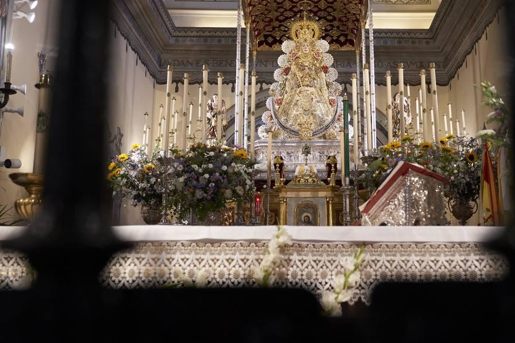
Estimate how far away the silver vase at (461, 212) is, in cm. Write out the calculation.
Opposite edges: (448, 205), (477, 205)
True size ~ 19.7 cm
Size in pixels = 477 - 448 = 29 px
Focal length ~ 500 px
Distance from the camera = focal length * true size / size in pixels = 500 * 19.7 / 29 = 339.7 cm
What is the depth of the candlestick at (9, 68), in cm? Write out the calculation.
Opposite edges: (9, 50), (8, 82)
True size ~ 25.0 cm
Size in pixels = sqrt((9 - 8)**2 + (82 - 50)**2) = 32 px
Distance from the camera = focal length * true size / size in pixels = 500 * 25.0 / 32 = 390.6 cm
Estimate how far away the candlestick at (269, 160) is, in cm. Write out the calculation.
Opposite edges: (269, 131), (268, 189)
True size ~ 39.0 cm
Size in pixels = sqrt((269 - 268)**2 + (189 - 131)**2) = 58 px
Distance from the camera = focal length * true size / size in pixels = 500 * 39.0 / 58 = 336.2 cm
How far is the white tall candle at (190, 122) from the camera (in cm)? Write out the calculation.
Opposite edges: (190, 101), (190, 138)
True size ~ 41.0 cm
Size in pixels = 138 - 101 = 37 px
Distance from the camera = focal length * true size / size in pixels = 500 * 41.0 / 37 = 554.1 cm
